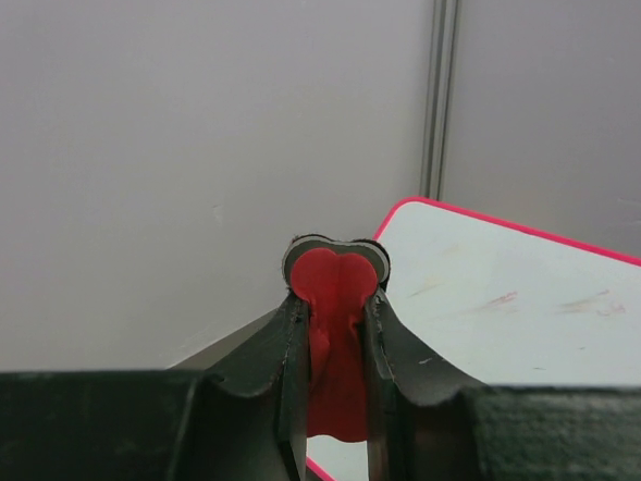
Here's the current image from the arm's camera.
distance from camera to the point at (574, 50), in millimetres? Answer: About 552 mm
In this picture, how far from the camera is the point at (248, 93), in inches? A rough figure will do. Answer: About 18 in
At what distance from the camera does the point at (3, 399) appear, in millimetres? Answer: About 34 mm
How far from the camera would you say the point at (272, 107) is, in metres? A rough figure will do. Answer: About 0.49 m
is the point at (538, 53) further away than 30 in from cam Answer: No
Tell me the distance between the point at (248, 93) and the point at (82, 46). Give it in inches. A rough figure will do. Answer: About 7 in
